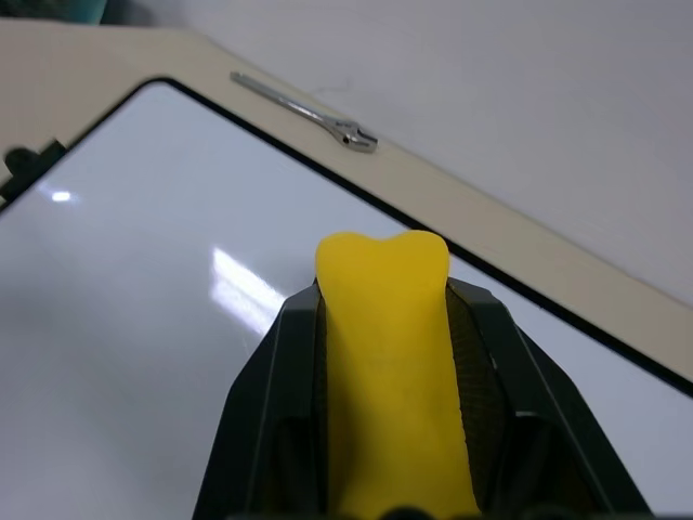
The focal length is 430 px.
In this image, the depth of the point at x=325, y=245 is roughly 0.109 meters.
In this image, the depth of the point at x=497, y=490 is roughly 0.069 meters.
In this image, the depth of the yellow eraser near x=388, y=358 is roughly 0.088 meters.
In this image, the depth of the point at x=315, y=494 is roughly 0.066 meters.
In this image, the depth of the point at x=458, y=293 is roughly 0.091 meters.
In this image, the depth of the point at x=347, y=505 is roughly 0.075 meters.
